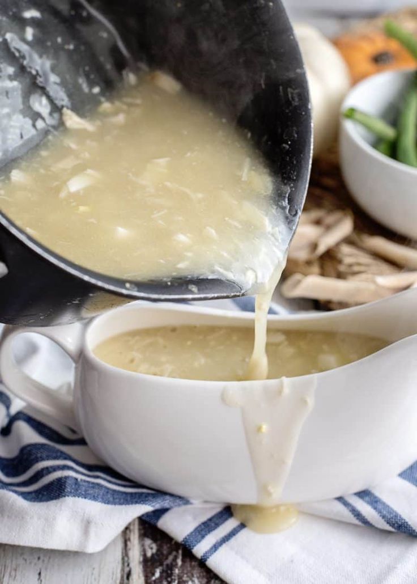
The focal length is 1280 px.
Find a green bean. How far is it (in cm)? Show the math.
Location: (372, 123)
Edges: (346, 110), (396, 136)
Size in pixels = sqrt((396 - 346)^2 + (136 - 110)^2) = 56 px
True size ≈ 3.3 cm
Distance = focal length * true size / size in pixels = 1280 * 3.3 / 56 = 75.4 cm
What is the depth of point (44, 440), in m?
0.587
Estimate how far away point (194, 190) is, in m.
0.540
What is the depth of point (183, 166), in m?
0.551
